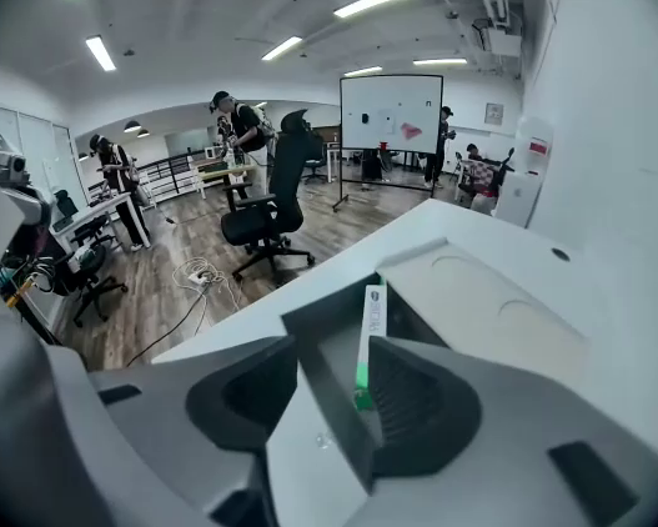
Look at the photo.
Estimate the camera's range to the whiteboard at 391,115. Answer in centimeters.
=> about 168.0cm
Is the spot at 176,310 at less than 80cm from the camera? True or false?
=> false
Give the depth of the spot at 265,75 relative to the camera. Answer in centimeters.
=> about 333.5cm
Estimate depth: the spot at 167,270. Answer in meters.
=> about 1.541m
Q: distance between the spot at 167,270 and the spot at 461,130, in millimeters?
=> about 6395mm
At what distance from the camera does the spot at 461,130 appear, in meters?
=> about 3.544m
